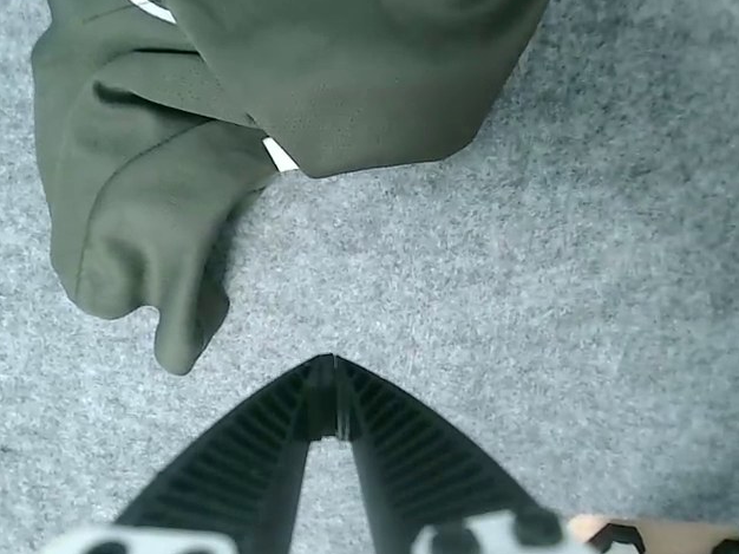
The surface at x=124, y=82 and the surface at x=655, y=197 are 187 mm apart.
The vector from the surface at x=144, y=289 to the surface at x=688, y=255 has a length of 211 mm.
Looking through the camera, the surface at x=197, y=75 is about 164 mm away.
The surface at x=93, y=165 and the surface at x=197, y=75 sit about 45 mm from each other.
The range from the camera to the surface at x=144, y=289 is 210 mm.
